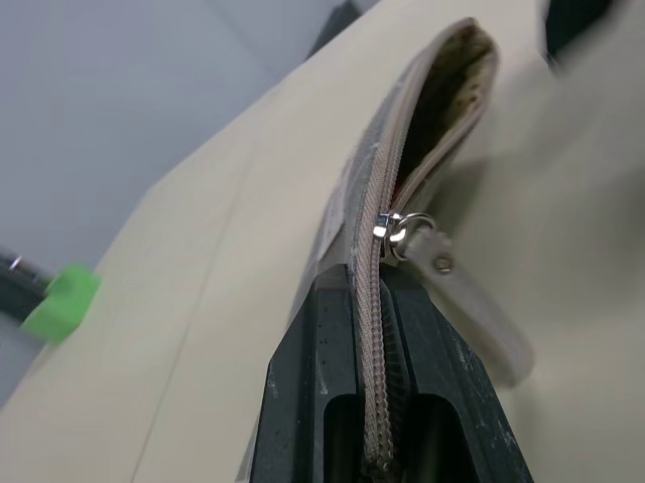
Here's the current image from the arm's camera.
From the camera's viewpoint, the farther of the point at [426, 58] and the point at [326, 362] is the point at [426, 58].
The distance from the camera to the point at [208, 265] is 14.0 inches.
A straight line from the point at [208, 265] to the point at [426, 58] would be 10.8 inches long.
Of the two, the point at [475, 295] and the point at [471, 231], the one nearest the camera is the point at [475, 295].
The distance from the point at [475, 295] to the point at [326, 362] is 2.4 inches.
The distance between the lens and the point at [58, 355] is 18.7 inches.
